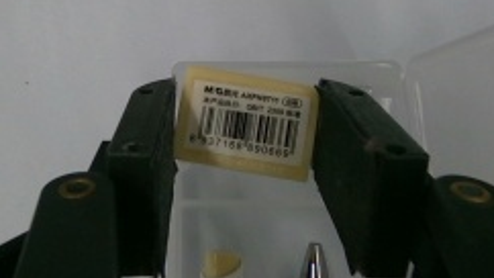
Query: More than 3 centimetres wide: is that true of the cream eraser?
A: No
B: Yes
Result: A
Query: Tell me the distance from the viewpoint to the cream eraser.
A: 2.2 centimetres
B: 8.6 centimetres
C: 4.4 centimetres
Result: B
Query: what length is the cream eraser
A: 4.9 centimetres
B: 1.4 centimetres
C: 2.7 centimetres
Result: C
